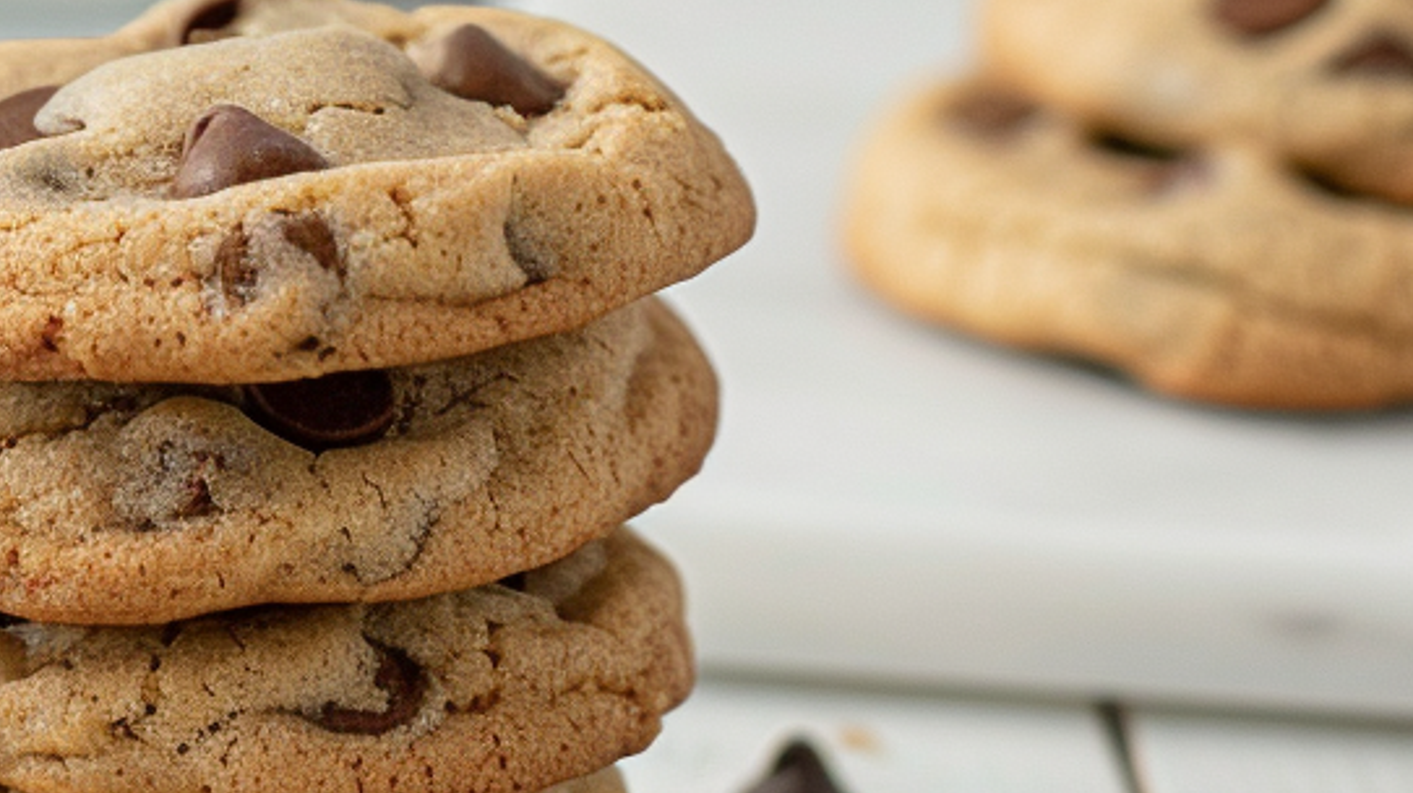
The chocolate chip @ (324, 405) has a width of 1.2 cm.
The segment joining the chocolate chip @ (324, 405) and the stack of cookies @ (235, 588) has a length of 1.6 cm.
